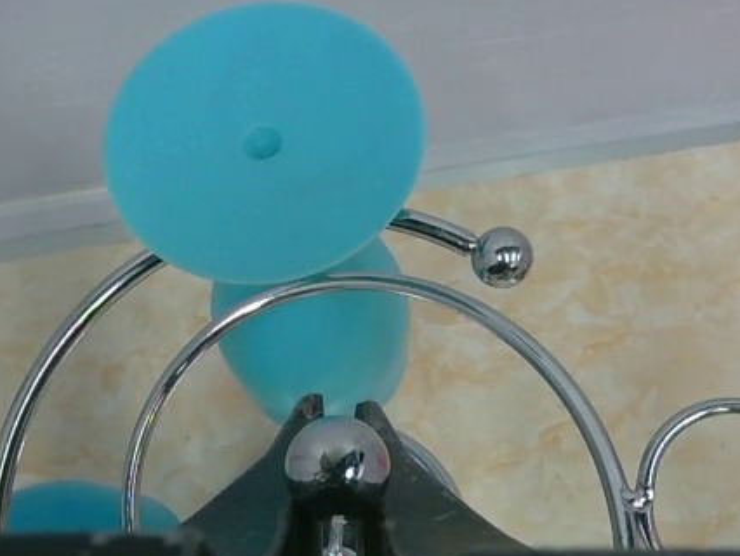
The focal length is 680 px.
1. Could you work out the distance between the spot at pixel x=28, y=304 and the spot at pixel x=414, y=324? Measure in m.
0.240 m.
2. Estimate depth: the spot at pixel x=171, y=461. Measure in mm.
378 mm.
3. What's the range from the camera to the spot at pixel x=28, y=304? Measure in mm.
412 mm.
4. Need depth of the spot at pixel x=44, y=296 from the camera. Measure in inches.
16.3 in.
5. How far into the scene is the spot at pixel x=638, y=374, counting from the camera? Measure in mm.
411 mm.
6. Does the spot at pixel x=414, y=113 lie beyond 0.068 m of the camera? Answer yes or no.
Yes.
